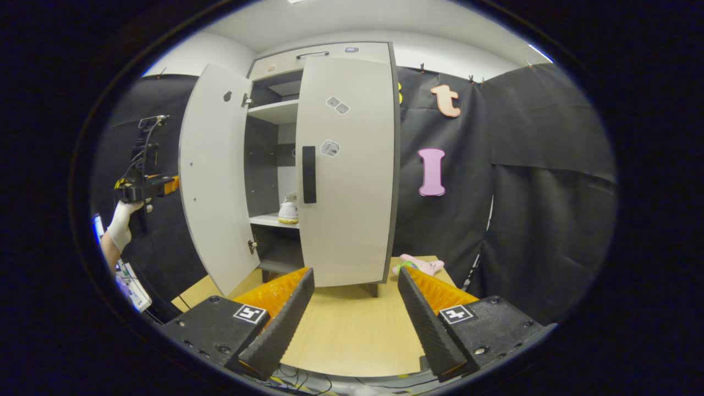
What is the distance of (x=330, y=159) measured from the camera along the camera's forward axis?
0.443 m

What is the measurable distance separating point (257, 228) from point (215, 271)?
28.3 cm

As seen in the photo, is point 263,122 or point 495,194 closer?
point 263,122

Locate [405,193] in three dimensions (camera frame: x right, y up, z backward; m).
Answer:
(0.310, 0.062, -1.026)

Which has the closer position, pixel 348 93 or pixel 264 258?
pixel 348 93

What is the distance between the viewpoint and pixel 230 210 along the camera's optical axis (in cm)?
45.7

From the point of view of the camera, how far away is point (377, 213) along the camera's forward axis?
49.7 cm

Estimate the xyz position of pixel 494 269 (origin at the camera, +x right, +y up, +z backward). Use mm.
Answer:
(952, -517, -817)

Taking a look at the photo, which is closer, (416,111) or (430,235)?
(416,111)

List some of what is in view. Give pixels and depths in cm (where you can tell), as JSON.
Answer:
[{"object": "shoe cabinet", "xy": [330, 55]}, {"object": "worktop", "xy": [346, 335], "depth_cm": 39.4}]

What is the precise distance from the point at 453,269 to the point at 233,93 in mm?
1665

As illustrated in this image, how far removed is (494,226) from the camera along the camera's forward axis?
894 millimetres

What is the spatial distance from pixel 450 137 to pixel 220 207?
1197 millimetres

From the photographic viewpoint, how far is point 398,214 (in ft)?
3.458

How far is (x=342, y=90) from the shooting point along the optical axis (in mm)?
393

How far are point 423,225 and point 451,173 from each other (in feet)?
1.353

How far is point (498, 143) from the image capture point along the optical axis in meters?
0.765

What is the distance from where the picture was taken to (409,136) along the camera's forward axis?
0.959 metres
